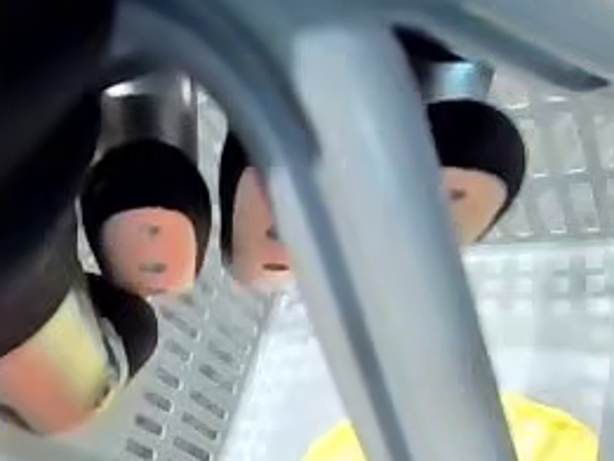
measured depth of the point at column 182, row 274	0.111 m.
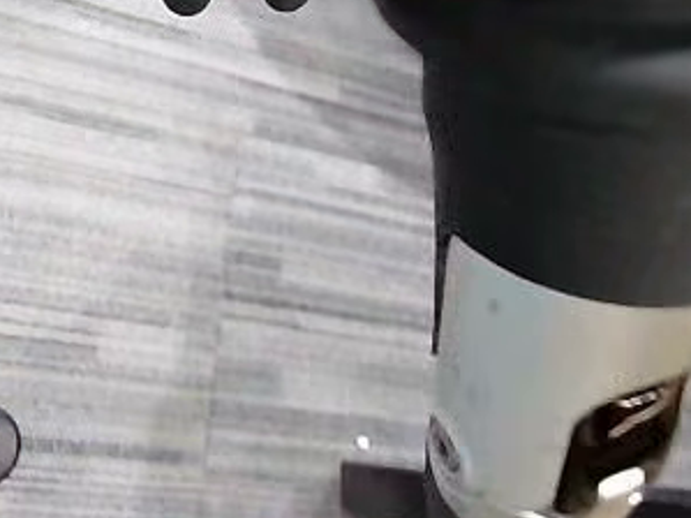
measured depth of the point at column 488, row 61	0.062 m.
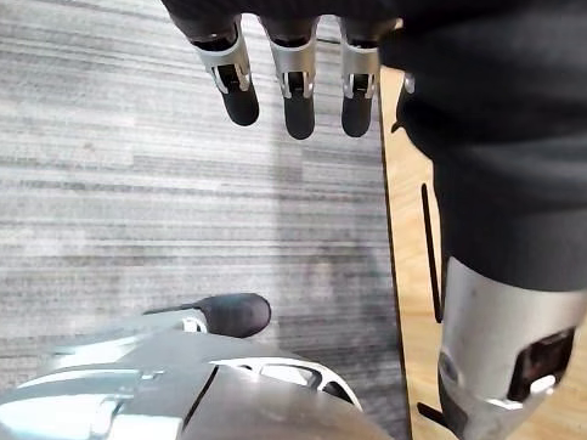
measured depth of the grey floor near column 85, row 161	0.641 m.
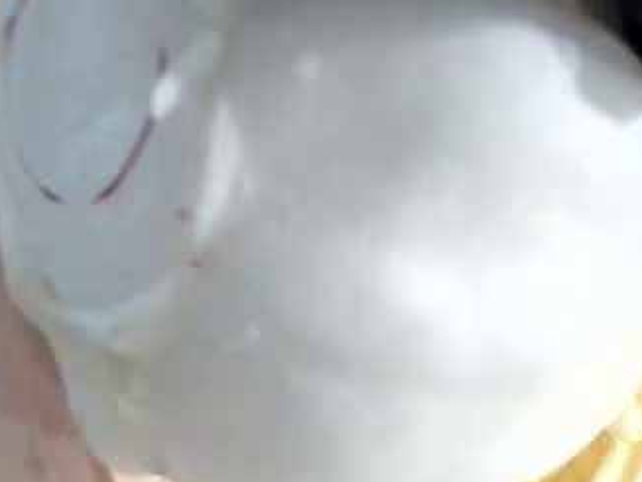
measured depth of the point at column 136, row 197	0.066 m.
